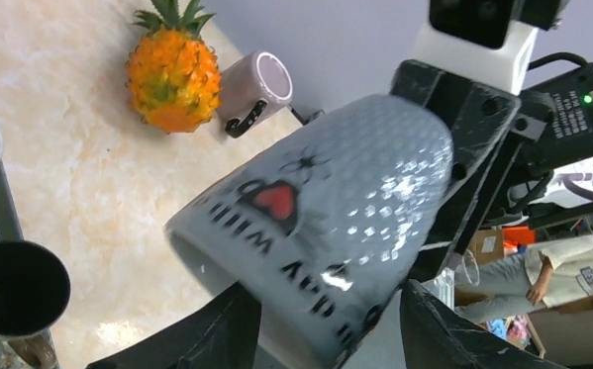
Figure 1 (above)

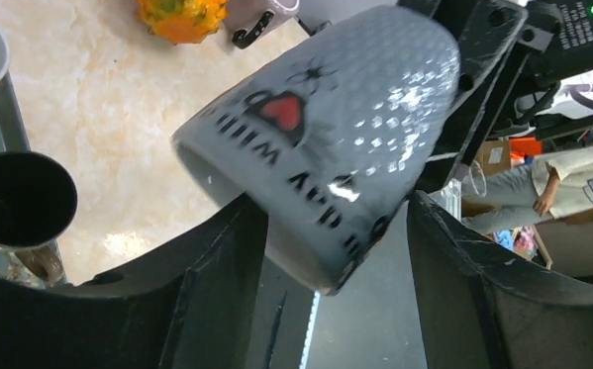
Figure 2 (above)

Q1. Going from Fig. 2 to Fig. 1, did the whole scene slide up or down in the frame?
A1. Down.

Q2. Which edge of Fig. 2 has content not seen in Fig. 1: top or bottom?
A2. Bottom.

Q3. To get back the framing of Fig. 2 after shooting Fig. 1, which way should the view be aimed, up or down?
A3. Down.

